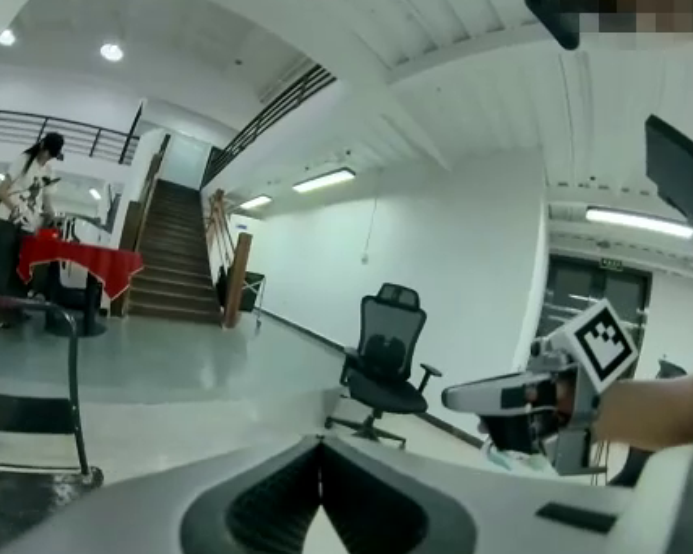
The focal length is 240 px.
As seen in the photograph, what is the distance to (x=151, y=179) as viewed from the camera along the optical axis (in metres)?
3.659

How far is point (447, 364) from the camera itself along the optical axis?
2205 mm

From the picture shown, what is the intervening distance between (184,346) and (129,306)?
1.165 metres

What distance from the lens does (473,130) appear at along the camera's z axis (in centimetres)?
216.5

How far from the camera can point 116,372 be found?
103.8cm

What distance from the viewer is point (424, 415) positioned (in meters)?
2.195

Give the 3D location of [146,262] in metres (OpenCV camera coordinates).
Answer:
(-2.850, -0.313, 2.920)

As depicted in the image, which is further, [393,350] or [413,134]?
[413,134]

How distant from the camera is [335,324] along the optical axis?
3.365 meters

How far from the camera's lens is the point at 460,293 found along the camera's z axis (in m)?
2.295

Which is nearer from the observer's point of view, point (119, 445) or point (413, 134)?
point (119, 445)

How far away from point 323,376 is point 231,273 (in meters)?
1.854

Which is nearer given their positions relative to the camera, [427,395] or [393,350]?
[393,350]

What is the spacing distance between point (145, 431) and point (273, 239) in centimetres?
448.0

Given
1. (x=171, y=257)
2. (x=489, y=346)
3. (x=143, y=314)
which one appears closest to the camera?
(x=489, y=346)

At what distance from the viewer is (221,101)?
216.21 inches

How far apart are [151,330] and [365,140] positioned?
10.260 ft

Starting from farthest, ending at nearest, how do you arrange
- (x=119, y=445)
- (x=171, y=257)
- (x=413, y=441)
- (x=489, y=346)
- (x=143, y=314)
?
(x=171, y=257)
(x=143, y=314)
(x=489, y=346)
(x=413, y=441)
(x=119, y=445)

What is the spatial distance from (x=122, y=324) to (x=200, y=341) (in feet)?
2.895

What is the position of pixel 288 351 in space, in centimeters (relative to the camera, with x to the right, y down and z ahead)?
(-64.4, 82.1, 257.2)

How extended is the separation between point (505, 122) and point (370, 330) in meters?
2.192

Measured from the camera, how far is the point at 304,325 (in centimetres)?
381.6

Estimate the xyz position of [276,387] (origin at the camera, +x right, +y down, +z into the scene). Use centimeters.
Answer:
(-48.8, 77.4, 156.7)
